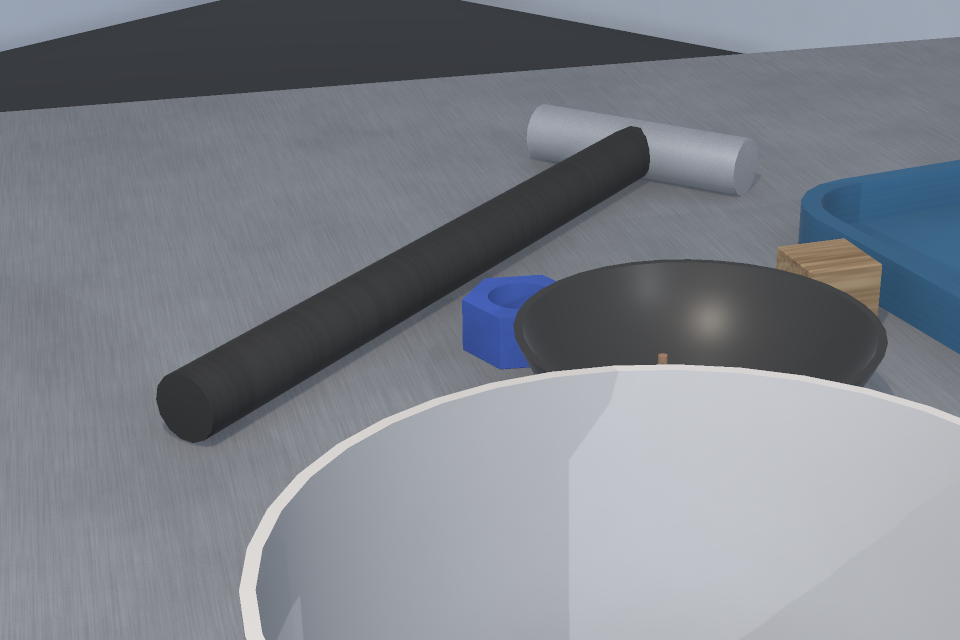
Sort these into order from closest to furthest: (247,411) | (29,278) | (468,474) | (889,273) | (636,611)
(468,474)
(636,611)
(247,411)
(889,273)
(29,278)

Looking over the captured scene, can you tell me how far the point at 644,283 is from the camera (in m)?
0.610

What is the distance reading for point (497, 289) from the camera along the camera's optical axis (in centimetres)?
63.2

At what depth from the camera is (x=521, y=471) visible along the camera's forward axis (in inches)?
15.46

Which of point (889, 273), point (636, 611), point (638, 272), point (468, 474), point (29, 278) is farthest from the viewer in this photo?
point (29, 278)

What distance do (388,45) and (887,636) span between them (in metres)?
3.256

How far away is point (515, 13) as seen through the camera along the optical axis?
150.43 inches

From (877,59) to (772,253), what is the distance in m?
0.332

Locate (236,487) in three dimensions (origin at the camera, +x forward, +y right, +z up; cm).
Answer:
(53.6, -7.7, -5.3)

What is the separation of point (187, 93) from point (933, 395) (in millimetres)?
2794

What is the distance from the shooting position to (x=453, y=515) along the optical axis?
38.7cm

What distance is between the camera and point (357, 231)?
0.746 m

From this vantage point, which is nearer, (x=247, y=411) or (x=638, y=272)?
(x=247, y=411)

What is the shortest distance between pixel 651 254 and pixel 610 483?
325mm

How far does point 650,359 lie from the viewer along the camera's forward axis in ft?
1.975

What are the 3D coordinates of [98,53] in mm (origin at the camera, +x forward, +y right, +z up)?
(3536, -799, 558)

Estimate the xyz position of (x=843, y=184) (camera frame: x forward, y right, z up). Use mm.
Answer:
(732, 158, 59)

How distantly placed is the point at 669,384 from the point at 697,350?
8.50 inches

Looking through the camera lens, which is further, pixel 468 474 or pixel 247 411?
pixel 247 411

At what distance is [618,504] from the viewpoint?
0.403 m

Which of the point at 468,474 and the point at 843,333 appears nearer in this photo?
the point at 468,474

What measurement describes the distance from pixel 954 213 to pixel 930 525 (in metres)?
0.400

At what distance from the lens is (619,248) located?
723mm
